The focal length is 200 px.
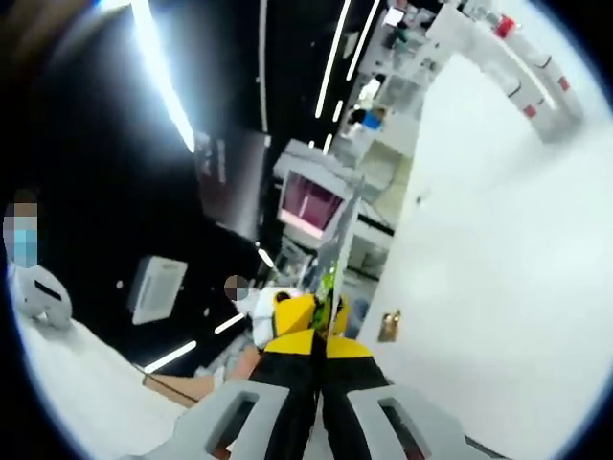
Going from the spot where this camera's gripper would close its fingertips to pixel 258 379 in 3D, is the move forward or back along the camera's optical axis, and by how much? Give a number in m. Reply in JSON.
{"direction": "back", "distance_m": 0.068}

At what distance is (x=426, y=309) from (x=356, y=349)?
23.5 cm

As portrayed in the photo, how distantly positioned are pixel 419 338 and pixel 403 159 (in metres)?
3.47

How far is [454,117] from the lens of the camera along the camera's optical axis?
0.38 meters

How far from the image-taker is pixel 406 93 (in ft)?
4.39

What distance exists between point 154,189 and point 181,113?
95.0cm

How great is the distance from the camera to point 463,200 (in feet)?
0.90

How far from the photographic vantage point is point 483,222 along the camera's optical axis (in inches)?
8.32

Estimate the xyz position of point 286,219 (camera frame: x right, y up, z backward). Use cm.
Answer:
(-14.6, 8.7, -90.8)

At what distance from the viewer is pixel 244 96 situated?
230.3cm

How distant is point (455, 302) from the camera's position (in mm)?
211

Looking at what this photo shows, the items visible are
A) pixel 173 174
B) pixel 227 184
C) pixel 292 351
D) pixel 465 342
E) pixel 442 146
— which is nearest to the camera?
pixel 292 351

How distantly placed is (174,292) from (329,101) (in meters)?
4.97

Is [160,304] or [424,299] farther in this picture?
[160,304]

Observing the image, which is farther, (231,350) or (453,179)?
(231,350)

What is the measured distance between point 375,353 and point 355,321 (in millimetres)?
802

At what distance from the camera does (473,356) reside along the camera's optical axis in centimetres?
13.9

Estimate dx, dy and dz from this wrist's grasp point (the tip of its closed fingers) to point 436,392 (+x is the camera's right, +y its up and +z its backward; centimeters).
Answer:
(12.4, -12.1, -2.7)

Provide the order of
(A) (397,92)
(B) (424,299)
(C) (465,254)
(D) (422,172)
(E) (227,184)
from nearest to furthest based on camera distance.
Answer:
(C) (465,254) < (B) (424,299) < (D) (422,172) < (E) (227,184) < (A) (397,92)

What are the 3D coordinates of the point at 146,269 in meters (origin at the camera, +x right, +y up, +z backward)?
(-1.898, -0.334, -1.606)

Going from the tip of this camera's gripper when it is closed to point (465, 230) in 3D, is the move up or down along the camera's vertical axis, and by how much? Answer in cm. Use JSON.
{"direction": "up", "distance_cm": 6.8}

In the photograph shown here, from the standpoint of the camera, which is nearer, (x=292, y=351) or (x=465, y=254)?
(x=292, y=351)

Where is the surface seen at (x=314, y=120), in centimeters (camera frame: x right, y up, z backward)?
(-11.1, 290.0, -434.8)

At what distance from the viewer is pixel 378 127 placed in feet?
8.00

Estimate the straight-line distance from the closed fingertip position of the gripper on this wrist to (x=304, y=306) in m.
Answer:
0.03

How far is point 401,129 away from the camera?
2.16m

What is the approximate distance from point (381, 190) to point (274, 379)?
3.86m
